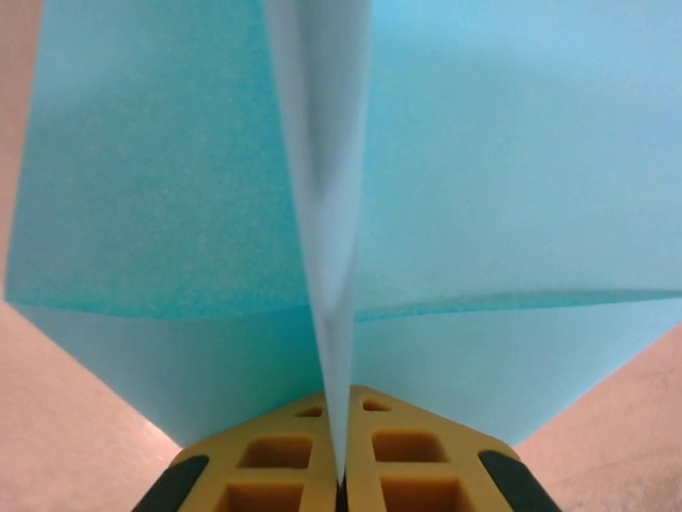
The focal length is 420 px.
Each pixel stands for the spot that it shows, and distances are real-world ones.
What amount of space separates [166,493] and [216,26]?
127 mm

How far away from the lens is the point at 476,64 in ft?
0.504

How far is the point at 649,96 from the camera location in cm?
17.4

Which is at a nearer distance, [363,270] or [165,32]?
[165,32]

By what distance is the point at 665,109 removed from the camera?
176 millimetres

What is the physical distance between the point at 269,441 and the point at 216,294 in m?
0.079

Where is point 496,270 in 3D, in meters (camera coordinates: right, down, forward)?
(0.066, 0.007, 0.171)

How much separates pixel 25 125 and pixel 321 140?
0.089 metres

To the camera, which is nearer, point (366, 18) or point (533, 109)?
point (366, 18)

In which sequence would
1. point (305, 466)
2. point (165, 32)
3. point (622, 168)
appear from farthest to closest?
1. point (622, 168)
2. point (165, 32)
3. point (305, 466)

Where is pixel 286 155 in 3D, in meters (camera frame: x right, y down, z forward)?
(-0.017, -0.033, 0.142)

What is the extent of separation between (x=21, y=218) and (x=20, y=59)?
0.045 m

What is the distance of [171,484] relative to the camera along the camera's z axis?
0.187ft

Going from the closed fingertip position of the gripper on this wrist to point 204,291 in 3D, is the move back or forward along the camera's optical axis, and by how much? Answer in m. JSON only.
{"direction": "forward", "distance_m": 0.047}

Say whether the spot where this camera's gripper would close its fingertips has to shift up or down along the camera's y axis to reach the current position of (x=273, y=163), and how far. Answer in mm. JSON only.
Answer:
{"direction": "up", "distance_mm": 65}

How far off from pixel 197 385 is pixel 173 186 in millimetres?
67

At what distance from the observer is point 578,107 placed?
0.552 ft

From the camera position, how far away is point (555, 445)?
19.9 centimetres

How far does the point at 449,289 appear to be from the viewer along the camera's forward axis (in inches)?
6.57

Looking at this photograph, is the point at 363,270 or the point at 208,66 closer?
the point at 208,66

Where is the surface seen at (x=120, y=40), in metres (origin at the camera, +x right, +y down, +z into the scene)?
(-0.064, -0.063, 0.122)

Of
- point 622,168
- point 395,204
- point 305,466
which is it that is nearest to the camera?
point 305,466

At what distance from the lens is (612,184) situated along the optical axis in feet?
0.584

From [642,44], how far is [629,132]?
35mm

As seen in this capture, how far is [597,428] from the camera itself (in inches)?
8.02

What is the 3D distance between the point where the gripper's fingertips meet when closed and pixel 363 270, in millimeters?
69

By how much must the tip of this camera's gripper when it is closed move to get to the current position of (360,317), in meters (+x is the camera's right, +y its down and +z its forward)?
(0.008, -0.010, 0.065)
